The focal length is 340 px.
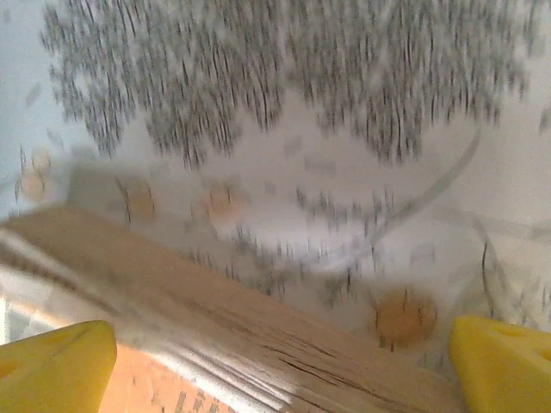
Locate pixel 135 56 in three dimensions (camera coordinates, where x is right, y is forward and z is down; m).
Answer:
(-0.044, 0.104, -0.047)

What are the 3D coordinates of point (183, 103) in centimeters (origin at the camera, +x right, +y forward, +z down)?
(-2.9, 10.3, -3.2)

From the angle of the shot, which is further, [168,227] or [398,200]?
[168,227]

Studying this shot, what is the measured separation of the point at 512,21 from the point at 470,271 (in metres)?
0.063

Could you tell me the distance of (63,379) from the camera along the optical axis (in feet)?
0.240

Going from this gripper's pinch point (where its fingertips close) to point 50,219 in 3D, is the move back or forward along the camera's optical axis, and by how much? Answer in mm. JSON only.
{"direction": "forward", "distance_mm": 21}

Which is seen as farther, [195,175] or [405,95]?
[195,175]

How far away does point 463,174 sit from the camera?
3.44 inches

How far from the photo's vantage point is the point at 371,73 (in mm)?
88

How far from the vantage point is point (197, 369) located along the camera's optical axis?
0.312 ft

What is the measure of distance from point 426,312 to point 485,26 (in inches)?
3.02

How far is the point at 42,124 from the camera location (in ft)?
0.390

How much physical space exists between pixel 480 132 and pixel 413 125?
0.054 feet

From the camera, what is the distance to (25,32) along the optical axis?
112mm

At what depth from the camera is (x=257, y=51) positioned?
0.309ft

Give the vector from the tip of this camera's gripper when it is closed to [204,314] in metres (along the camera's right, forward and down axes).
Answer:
(-0.023, 0.005, -0.004)

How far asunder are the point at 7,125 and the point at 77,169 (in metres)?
0.034

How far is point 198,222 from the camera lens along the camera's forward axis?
0.111 metres

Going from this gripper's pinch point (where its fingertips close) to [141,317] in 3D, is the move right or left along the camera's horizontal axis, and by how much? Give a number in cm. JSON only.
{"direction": "left", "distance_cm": 4.1}

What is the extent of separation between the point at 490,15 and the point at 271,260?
0.283 feet

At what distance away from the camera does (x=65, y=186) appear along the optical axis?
12.2 cm

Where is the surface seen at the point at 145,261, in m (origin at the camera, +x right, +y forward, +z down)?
(-0.043, 0.109, 0.018)

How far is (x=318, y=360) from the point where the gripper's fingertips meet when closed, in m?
0.013

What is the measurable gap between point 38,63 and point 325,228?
0.112m

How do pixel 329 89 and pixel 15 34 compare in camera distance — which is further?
pixel 15 34
